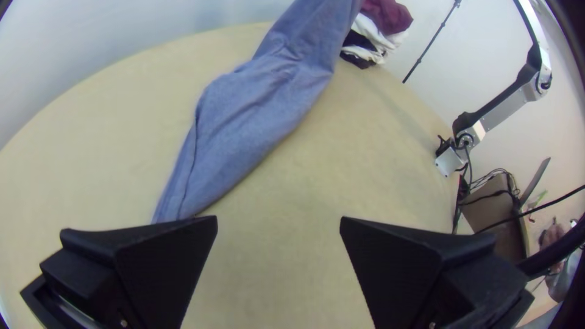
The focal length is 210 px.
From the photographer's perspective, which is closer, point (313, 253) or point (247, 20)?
point (313, 253)

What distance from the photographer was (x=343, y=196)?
286 millimetres

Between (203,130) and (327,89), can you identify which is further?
(327,89)

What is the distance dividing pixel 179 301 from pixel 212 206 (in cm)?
17.2

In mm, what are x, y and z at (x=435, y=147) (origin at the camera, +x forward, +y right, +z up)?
(445, 421, 56)

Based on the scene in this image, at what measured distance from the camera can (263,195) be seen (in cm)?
25.7

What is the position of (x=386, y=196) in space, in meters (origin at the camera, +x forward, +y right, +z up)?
(0.308, 0.177, -0.045)

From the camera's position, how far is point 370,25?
1.433 ft

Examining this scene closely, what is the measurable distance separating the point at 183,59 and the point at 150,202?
1.038 feet

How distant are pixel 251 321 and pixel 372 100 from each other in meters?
0.50

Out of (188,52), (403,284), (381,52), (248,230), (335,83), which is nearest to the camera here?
(403,284)

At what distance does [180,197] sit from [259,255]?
0.11m

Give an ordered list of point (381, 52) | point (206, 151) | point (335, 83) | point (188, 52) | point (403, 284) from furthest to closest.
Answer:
point (381, 52) → point (335, 83) → point (188, 52) → point (206, 151) → point (403, 284)

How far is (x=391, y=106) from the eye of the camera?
47.4 centimetres

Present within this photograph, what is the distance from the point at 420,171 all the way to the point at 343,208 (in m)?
0.23

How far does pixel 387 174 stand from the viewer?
33.5 centimetres

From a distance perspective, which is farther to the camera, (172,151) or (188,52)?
(188,52)

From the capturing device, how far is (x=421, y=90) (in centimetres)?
111.4

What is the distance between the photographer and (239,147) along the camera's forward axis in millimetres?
263

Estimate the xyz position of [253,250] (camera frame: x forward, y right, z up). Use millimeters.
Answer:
(218, -26, -90)

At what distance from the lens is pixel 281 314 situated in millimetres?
186

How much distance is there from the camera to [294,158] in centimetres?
30.0

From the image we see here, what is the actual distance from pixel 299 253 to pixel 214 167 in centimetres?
14.3
